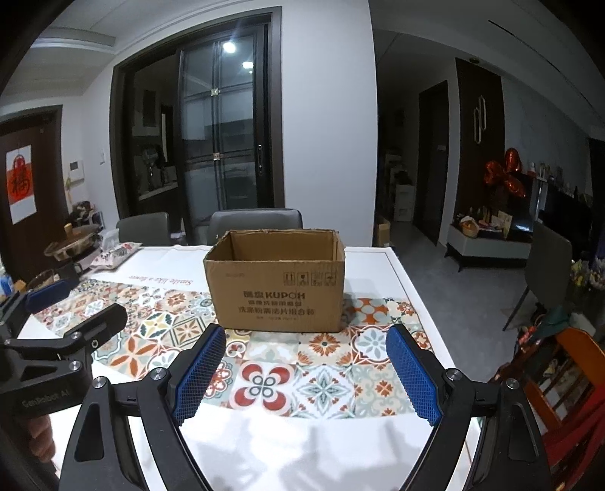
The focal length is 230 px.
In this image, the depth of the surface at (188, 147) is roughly 1.5 meters.
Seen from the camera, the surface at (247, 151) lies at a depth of 1.5 meters.
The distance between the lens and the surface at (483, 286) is 1.7 meters.
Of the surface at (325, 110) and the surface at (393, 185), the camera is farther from the surface at (393, 185).
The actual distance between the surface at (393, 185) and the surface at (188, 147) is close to 3.0 meters.
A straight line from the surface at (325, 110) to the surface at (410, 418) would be 1.5 meters long.
